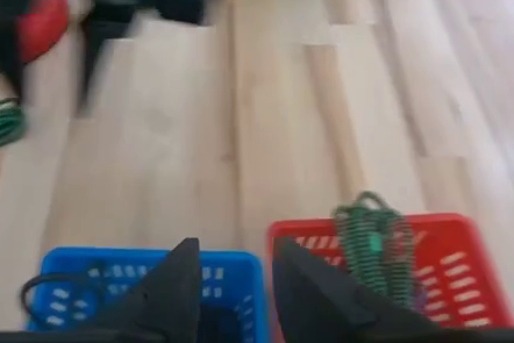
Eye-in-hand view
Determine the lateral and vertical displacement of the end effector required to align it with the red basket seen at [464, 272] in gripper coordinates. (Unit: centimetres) Right 13.0 cm / down 5.8 cm
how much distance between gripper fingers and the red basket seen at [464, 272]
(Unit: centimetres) About 16.2 cm
